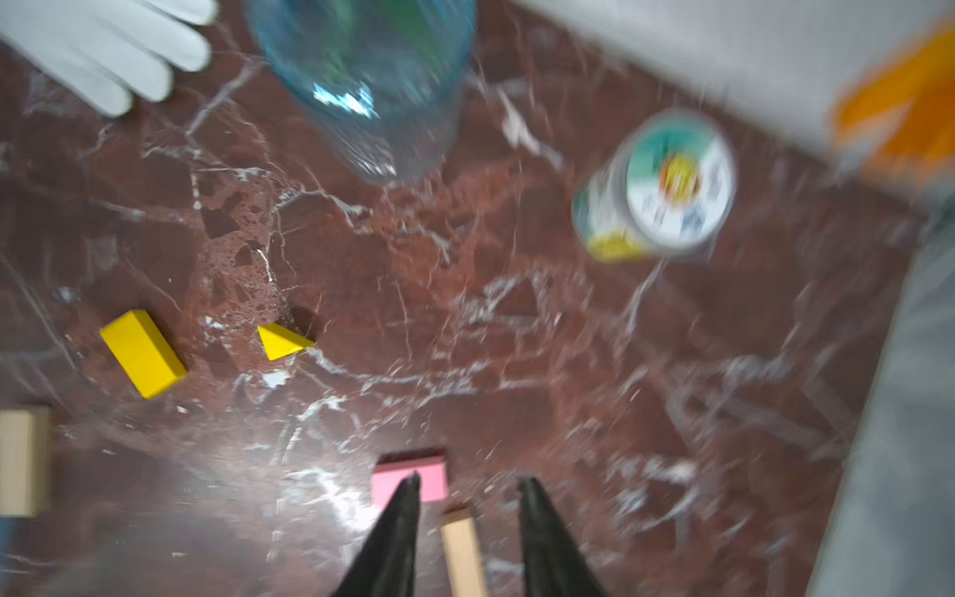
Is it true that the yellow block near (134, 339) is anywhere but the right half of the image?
Yes
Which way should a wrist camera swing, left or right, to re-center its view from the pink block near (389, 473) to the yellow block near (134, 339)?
Left
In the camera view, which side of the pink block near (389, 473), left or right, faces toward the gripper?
Right
